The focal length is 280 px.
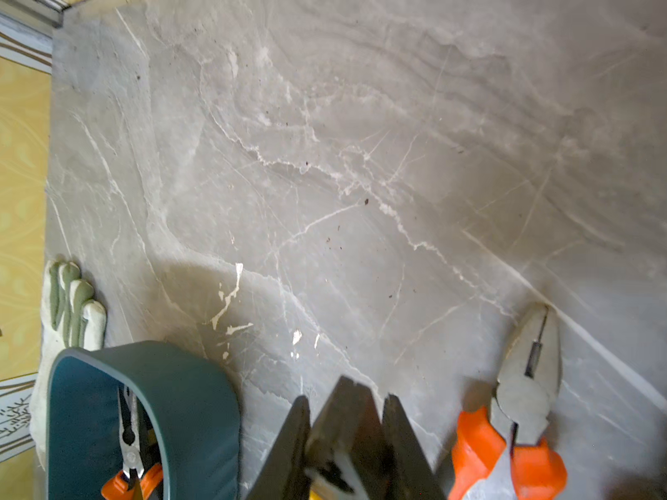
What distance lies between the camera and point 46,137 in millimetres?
430

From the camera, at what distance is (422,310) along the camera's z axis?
0.522 feet

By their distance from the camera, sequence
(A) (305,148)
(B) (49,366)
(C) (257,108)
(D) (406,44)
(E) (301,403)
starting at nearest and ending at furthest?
(E) (301,403) < (D) (406,44) < (A) (305,148) < (C) (257,108) < (B) (49,366)

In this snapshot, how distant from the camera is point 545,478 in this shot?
0.12 m

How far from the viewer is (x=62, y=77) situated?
0.37m

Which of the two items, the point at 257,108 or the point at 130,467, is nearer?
the point at 257,108

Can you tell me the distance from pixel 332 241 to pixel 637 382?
159mm

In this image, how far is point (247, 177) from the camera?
0.726 ft

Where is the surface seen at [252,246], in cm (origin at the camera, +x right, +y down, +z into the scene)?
(-6.1, -0.2, 21.7)

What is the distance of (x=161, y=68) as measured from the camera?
0.27 metres

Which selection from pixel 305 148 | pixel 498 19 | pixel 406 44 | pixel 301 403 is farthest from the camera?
pixel 305 148

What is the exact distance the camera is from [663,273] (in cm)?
11.4

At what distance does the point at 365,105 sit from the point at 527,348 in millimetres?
151

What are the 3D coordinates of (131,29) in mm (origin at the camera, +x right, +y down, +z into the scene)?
(-208, -213, 298)

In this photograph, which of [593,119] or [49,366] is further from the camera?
[49,366]

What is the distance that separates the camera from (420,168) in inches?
6.32

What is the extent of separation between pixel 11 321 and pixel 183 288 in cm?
39.4

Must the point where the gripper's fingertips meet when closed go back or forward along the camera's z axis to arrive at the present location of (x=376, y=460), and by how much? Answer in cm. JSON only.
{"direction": "back", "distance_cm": 2.0}

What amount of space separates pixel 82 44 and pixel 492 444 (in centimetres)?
53.5

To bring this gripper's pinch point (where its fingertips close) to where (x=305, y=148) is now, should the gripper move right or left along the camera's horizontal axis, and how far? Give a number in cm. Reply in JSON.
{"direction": "left", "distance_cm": 2.2}

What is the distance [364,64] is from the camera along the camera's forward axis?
0.580 feet

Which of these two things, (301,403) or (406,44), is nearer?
(301,403)

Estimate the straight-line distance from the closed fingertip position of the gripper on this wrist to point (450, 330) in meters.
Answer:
0.08

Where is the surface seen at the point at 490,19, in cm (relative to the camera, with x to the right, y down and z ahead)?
(8.2, -11.2, 14.5)

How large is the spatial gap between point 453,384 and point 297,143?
0.17m

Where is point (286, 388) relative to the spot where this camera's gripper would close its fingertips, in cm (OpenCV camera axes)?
(-3.6, 4.2, 10.7)

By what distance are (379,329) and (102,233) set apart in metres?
0.33
